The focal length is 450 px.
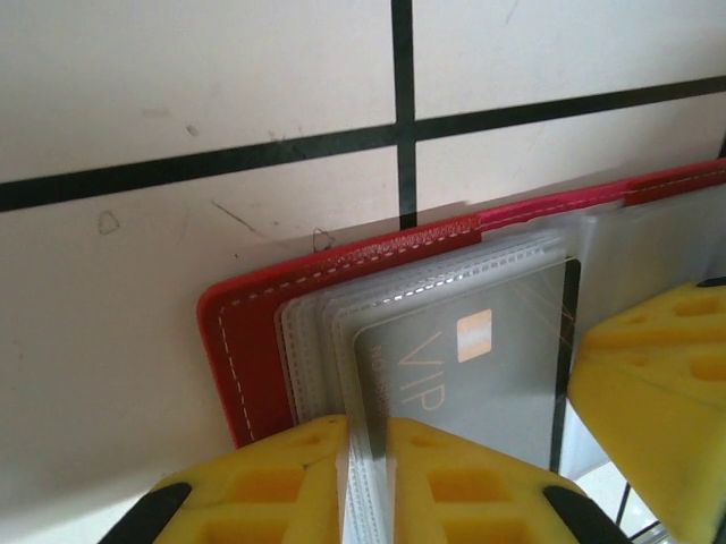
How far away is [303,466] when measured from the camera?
0.069 m

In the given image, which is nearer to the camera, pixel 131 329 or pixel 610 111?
pixel 131 329

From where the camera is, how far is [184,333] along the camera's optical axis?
0.261 feet

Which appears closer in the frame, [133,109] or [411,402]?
[133,109]

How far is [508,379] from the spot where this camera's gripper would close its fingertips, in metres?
0.036

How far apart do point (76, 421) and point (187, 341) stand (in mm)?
23

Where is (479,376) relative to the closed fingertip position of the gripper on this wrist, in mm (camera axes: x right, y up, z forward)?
(25, 11, 6)

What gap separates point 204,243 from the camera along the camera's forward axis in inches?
2.95

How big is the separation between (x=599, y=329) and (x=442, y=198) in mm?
56

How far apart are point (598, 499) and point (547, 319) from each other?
0.394 ft

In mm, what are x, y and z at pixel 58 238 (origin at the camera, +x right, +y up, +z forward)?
(-45, 5, 66)

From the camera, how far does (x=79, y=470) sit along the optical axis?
0.268ft

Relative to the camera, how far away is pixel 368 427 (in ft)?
0.300

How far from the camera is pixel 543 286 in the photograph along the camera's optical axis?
0.099m

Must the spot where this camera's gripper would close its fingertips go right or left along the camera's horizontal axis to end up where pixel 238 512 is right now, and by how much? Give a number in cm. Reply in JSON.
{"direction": "left", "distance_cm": 1.7}

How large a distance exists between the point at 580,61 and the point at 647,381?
0.219ft

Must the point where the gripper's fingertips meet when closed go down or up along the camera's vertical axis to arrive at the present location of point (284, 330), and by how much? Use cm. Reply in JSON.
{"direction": "up", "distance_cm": 2.4}

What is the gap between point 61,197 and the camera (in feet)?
0.210

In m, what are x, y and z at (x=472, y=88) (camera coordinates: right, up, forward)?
(0.021, 0.035, 0.084)

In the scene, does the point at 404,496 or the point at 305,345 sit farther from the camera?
the point at 305,345

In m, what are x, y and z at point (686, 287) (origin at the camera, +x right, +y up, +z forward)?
(0.088, -0.003, 0.120)

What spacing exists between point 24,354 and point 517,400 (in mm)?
101

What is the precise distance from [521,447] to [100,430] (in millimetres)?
98

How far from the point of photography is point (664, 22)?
96 millimetres

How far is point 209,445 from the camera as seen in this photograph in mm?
91
